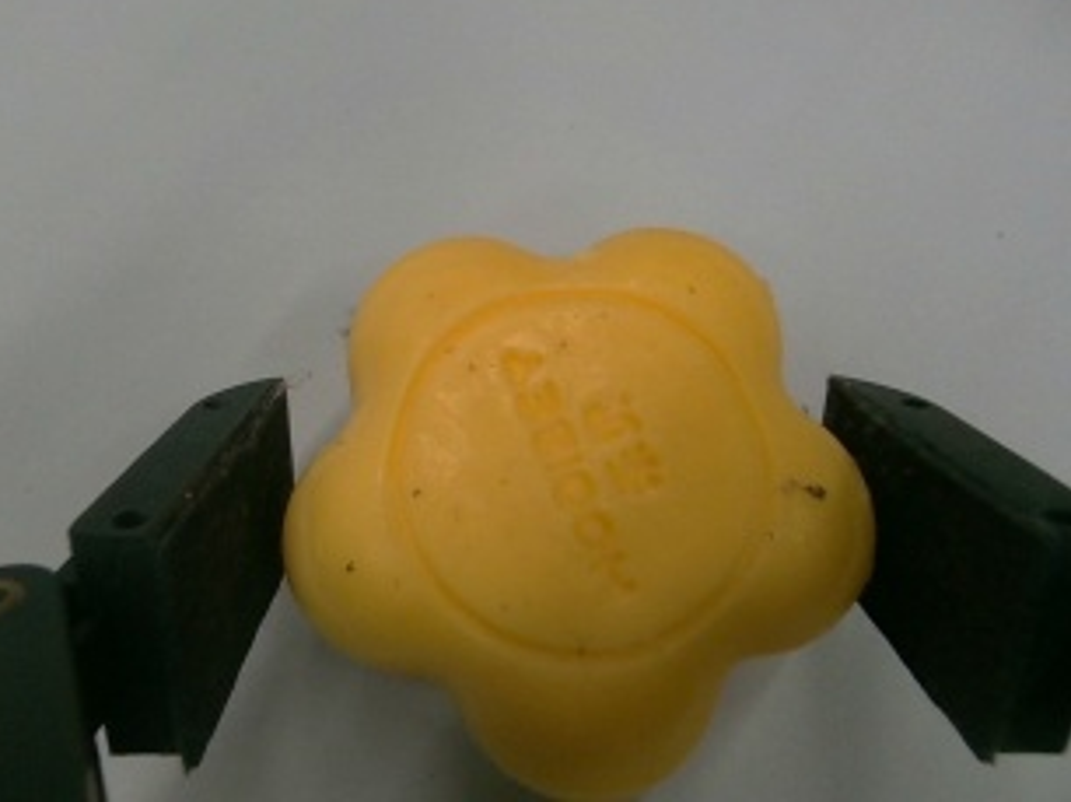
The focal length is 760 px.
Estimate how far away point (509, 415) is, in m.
0.08
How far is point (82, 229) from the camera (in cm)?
12.5
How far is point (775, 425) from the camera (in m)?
0.07
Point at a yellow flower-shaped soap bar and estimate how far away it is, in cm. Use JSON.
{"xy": [582, 520], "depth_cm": 7.7}
